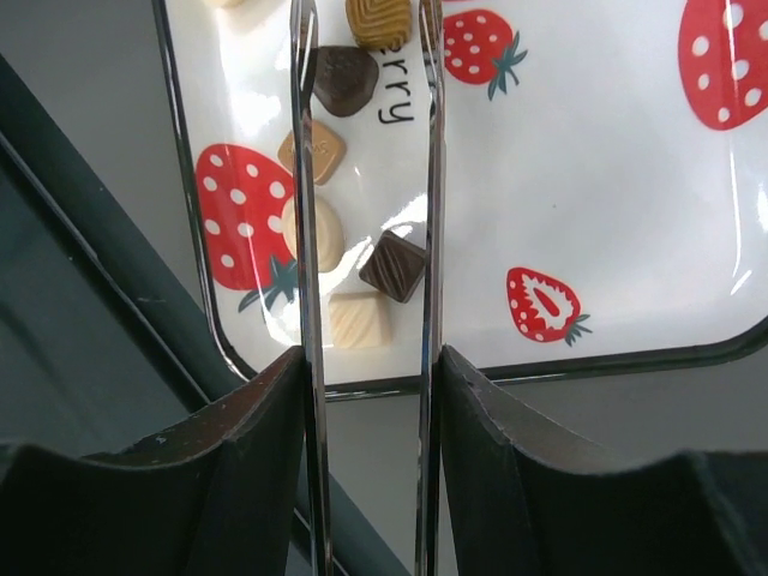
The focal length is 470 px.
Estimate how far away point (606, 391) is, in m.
0.221
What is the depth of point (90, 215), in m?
0.255
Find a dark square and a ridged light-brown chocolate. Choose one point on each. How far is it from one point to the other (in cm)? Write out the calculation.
Dark square: pixel (393, 269), depth ≈ 21.6 cm
Ridged light-brown chocolate: pixel (379, 23), depth ≈ 19.9 cm
Difference in the image plane ≈ 10.4 cm
Depth difference = 21.6 − 19.9 = 1.7 cm
Distance = √(difference in the image plane² + depth difference²) = √(10.4² + 1.7²) = 10.5 cm
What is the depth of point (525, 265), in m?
0.217
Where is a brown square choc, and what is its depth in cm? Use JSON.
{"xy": [329, 149], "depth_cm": 21.5}
